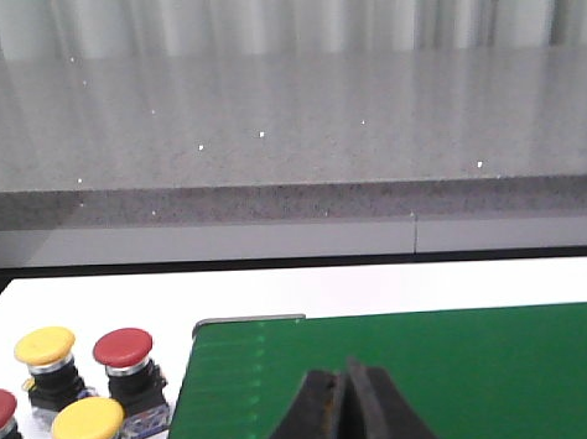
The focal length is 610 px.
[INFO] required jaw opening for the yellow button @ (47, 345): 0.04 m
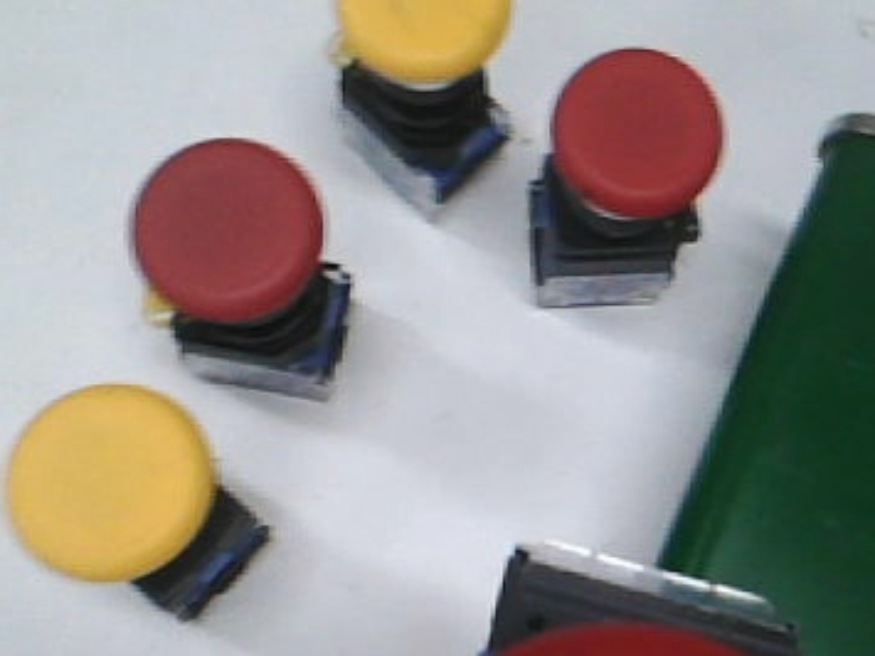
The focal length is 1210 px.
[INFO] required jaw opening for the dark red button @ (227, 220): 0.04 m
